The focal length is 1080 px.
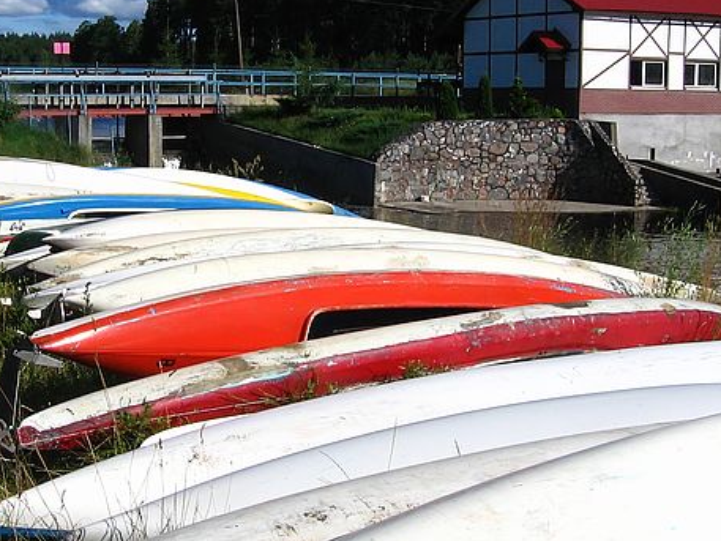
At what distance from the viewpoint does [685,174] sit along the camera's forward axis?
1097 inches

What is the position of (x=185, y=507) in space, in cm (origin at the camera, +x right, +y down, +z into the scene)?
(-41, 55, 253)

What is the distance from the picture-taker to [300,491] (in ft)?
8.49

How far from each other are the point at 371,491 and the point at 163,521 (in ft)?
1.56

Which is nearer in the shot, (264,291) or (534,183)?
(264,291)

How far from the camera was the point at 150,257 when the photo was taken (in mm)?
4987

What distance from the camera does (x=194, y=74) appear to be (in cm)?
3909

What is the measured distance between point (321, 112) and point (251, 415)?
3122 cm

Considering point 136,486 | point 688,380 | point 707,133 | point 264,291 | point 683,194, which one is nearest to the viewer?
point 136,486

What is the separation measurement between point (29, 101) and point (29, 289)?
98.7 ft

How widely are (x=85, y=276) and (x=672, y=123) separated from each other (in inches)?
1182

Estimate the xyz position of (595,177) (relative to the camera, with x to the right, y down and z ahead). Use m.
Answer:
(6.31, -2.51, 29.15)

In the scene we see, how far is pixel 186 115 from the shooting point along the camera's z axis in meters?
37.0

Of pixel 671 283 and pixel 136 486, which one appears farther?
pixel 671 283

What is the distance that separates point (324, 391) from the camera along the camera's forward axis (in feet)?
11.8

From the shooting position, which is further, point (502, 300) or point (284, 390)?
point (502, 300)

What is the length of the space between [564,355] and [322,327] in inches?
44.2

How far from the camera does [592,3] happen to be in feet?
101

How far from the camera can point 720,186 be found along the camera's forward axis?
86.7 ft

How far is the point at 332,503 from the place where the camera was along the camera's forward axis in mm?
2371

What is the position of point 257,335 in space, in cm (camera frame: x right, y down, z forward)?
(-40, 25, 420)

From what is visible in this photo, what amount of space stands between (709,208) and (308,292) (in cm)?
2319

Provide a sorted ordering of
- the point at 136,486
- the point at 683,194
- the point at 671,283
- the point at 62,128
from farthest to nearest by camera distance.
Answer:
the point at 62,128, the point at 683,194, the point at 671,283, the point at 136,486
